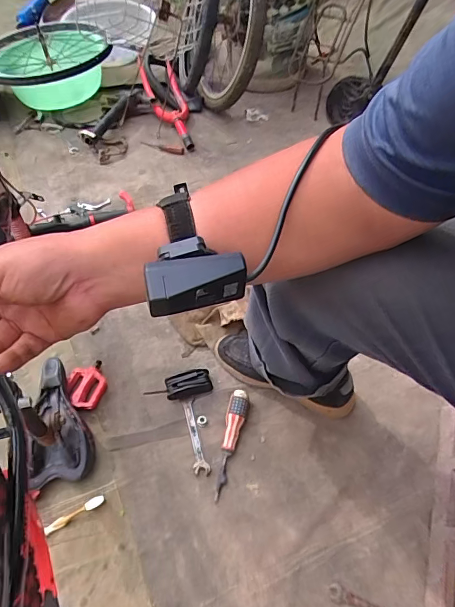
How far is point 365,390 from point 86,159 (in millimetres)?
994

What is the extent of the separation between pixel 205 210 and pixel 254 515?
0.553 meters

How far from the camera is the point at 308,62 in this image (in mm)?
1295

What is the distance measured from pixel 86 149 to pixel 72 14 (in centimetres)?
53.8

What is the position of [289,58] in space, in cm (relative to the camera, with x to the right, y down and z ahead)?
(17.8, -71.3, 123.8)

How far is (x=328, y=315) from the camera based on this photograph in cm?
40.4

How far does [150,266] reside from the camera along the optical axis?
27.7cm

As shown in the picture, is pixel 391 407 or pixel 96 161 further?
pixel 96 161

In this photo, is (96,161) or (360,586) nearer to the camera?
(360,586)

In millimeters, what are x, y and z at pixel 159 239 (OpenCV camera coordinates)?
(-50, -47, 303)

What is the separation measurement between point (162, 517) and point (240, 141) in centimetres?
101.3

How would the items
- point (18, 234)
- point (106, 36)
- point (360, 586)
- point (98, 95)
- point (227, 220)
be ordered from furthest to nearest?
point (98, 95), point (106, 36), point (18, 234), point (360, 586), point (227, 220)

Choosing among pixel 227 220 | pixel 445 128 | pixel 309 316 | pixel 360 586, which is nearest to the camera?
pixel 445 128

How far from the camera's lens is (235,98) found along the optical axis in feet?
3.896

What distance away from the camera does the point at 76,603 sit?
59.8 centimetres

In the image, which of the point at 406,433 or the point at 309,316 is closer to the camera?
the point at 309,316

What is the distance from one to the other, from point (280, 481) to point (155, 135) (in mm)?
1041

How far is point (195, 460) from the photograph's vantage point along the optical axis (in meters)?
0.718

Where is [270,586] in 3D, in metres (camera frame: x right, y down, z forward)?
(0.064, 0.422, 0.620)

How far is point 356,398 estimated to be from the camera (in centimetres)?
79.2

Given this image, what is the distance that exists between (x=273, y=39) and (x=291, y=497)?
1.162m

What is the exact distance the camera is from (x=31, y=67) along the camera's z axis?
132.3 centimetres

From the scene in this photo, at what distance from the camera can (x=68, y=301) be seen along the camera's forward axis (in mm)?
300
